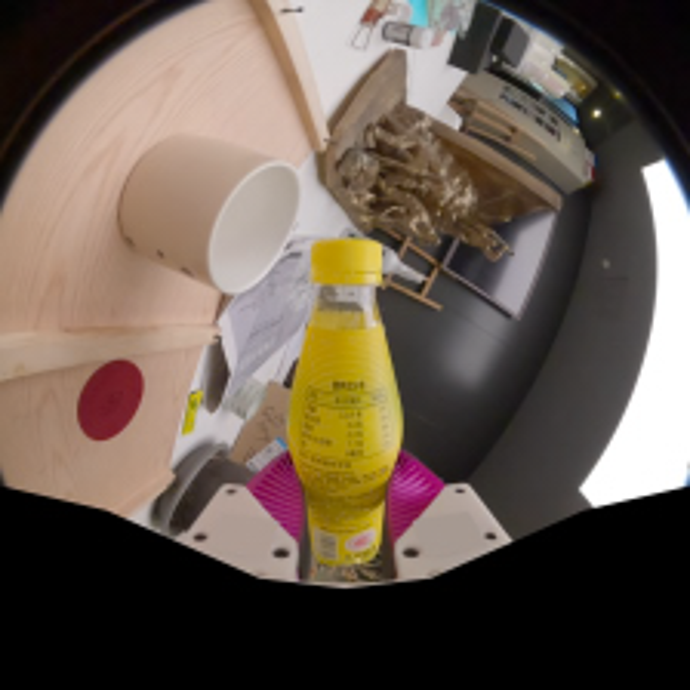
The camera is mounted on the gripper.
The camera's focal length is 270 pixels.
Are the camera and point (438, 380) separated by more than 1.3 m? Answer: yep
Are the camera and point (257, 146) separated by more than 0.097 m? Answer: yep
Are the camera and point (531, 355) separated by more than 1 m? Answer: yep
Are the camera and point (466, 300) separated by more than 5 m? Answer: nope
